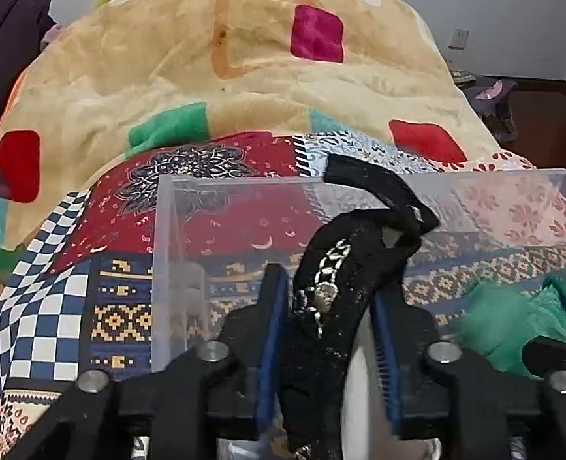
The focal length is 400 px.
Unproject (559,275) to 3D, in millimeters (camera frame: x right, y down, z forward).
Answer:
(203, 41, 248)

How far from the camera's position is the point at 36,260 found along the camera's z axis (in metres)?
0.271

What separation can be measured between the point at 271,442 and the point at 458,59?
1.826 m

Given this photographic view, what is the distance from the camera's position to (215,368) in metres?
0.081

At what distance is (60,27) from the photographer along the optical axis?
1.978ft

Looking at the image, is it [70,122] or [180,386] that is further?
[70,122]

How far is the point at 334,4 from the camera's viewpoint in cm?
55.4

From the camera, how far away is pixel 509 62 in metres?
1.624

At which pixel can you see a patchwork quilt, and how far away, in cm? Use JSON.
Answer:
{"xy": [68, 308], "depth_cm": 20.6}

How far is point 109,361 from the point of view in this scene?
0.619 feet

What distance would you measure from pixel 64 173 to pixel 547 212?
50.2cm

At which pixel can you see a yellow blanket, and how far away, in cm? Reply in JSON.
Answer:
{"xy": [264, 67], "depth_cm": 50.6}

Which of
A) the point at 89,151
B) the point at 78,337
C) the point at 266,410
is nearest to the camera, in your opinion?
the point at 266,410

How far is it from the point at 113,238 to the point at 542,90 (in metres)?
2.292

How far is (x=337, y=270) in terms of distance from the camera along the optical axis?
0.370 ft

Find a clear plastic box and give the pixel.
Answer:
(173, 263)

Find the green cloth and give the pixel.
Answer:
[506, 328]

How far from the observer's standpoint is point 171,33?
0.505 metres

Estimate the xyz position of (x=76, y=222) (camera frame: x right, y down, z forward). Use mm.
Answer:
(-183, -2, 322)

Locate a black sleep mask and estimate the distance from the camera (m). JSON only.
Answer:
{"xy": [349, 276], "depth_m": 0.111}

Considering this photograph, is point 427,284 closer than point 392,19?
Yes

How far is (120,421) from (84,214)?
29.0 cm
